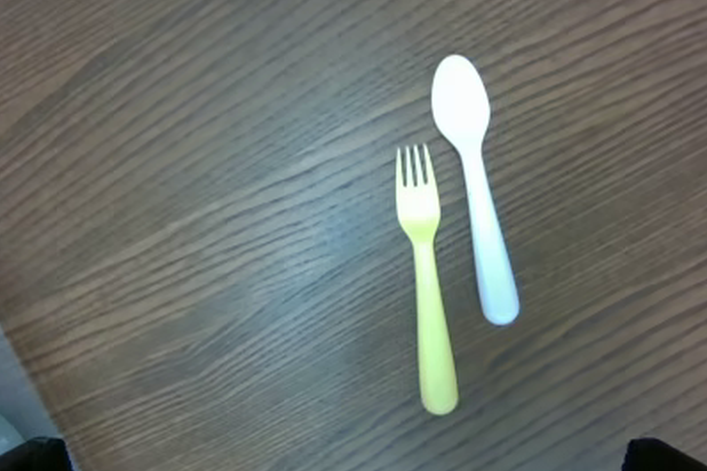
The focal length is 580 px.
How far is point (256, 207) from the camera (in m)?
0.36
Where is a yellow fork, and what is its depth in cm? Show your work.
Position in the image: (418, 198)
Edges: (410, 148), (445, 412)
Apparent span = √((445 − 410)² + (412 − 148)²) = 266 px
Physical span ≈ 16.2 cm
Depth = focal length × physical span / apparent span = 580 × 16.2 / 266 = 35.3 cm
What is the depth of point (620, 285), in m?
0.34
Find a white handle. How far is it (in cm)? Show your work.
Position in the image: (492, 262)
Edges: (470, 152), (504, 323)
Apparent span = √((504 − 470)² + (323 − 152)²) = 174 px
Physical span ≈ 10.4 cm
Depth = focal length × physical span / apparent span = 580 × 10.4 / 174 = 34.7 cm
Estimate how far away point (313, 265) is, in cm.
35.9
